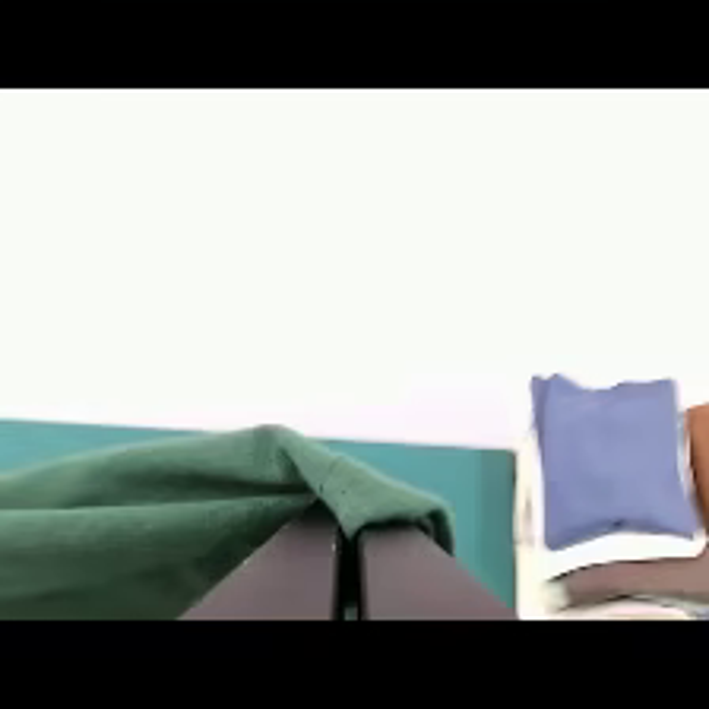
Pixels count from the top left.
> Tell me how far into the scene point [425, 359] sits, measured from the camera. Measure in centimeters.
118.2 cm.
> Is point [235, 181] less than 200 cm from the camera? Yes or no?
Yes.
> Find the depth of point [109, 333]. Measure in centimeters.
111.6 cm.
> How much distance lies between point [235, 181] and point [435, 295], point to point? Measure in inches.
14.1 in.
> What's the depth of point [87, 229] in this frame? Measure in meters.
1.078 m.
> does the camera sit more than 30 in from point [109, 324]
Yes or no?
Yes.
